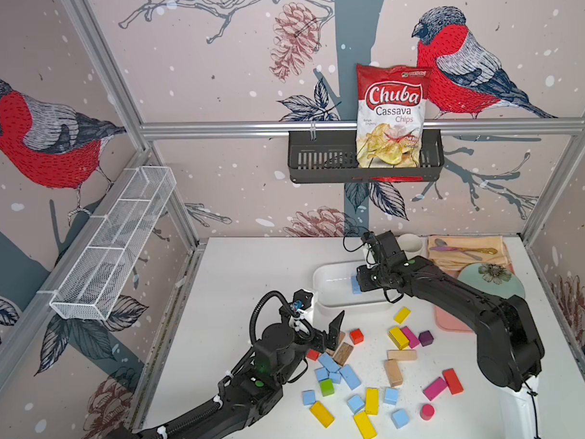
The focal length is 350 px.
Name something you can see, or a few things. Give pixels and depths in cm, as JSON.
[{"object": "blue cube", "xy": [355, 402], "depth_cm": 85.5}, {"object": "magenta cylinder", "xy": [427, 410], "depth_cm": 83.5}, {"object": "green cube", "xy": [326, 386], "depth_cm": 88.4}, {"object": "long blue block", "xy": [350, 377], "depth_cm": 90.5}, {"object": "Chuba cassava chips bag", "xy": [391, 100], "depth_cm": 83.8}, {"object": "iridescent cutlery on napkin", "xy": [442, 244], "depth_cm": 119.3}]
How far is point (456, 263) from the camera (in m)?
1.14
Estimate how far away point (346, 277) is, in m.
1.10
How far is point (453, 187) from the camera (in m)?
1.12
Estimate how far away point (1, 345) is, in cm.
56.9
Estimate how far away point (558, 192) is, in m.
1.08
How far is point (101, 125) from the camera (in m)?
0.83
